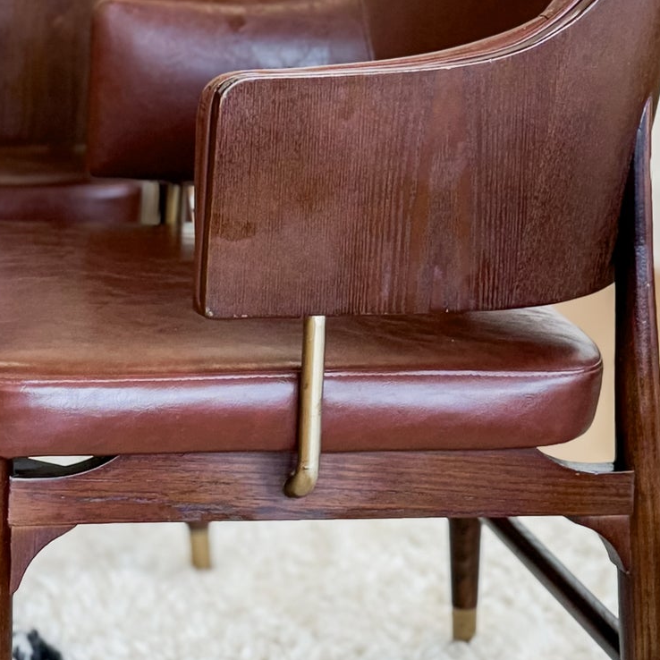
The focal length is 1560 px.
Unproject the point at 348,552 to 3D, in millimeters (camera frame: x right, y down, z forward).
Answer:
(19, 240, 1691)

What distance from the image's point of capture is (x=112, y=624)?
151cm

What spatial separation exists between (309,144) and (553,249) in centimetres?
19

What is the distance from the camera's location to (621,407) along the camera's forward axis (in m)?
1.10

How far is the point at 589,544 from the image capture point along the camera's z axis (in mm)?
1739

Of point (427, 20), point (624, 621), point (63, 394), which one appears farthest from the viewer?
point (427, 20)

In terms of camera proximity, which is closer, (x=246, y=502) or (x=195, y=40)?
(x=246, y=502)

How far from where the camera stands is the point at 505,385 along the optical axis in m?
1.01

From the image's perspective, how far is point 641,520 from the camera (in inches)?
42.6

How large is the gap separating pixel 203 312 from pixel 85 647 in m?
0.63

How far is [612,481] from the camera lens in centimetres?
107

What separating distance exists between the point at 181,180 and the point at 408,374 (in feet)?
1.34

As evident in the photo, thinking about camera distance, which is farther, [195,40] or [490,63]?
[195,40]

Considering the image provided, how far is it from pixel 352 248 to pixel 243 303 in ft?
0.25

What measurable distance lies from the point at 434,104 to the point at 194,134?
1.22ft

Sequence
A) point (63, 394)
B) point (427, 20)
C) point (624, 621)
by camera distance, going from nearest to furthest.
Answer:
point (63, 394), point (624, 621), point (427, 20)

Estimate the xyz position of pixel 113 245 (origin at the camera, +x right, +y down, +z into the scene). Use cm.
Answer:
(-17, -7, 123)

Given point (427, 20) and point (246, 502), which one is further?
point (427, 20)

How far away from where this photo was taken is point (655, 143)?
3.09 m

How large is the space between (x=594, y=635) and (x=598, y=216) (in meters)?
0.33

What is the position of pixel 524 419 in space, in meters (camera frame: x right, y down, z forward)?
(0.13, 0.06, 1.02)

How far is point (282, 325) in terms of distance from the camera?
1067 mm

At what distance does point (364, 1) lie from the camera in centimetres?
136
